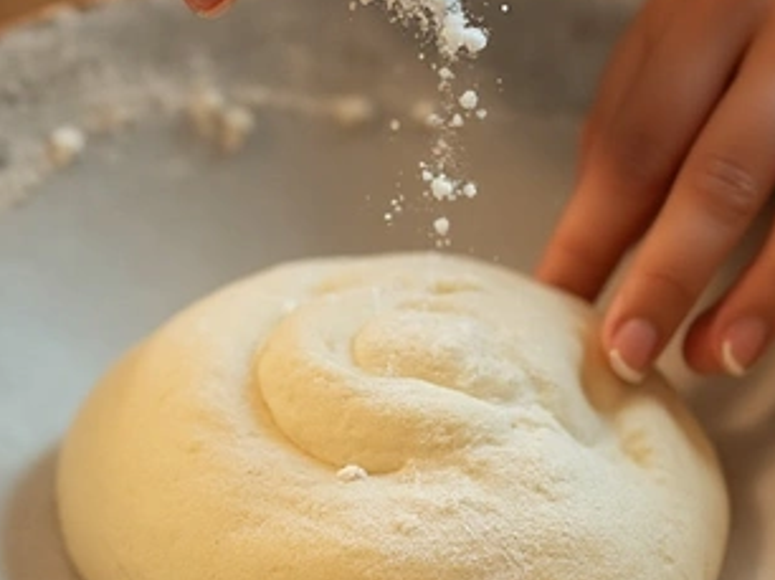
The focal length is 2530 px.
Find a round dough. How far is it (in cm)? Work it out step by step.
Location: (393, 487)
Opposite edges: (64, 452), (723, 523)
Apparent span = √((723 − 64)² + (523 − 452)²) = 663 px
Physical span ≈ 17.0 cm
Depth = focal length × physical span ÷ apparent span = 2530 × 17.0 ÷ 663 = 64.9 cm
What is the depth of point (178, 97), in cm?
79.3
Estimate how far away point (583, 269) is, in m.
0.738
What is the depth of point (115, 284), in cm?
78.2
